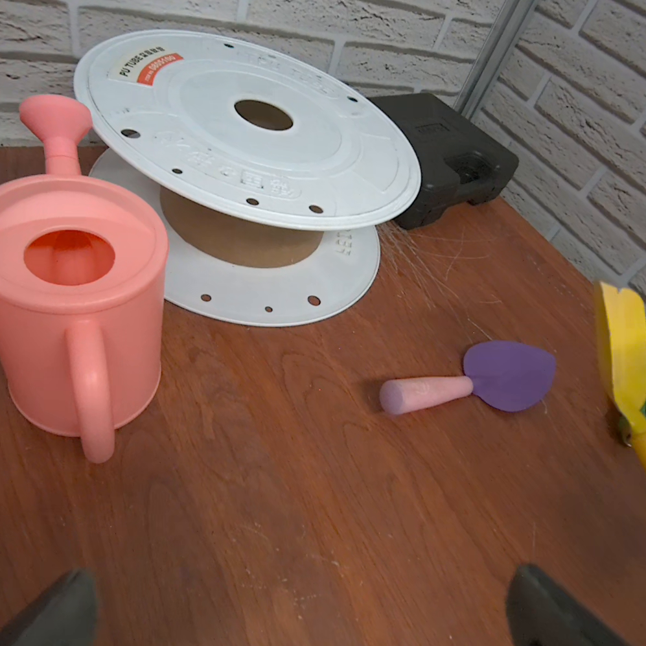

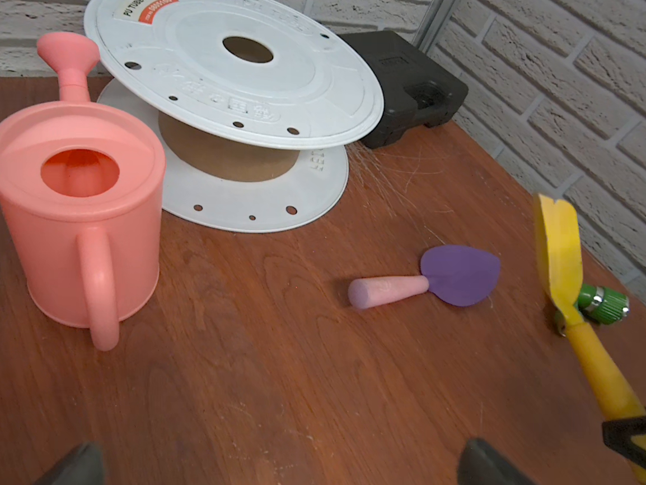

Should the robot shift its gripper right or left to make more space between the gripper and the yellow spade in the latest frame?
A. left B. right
A
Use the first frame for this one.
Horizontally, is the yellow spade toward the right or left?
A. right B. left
A
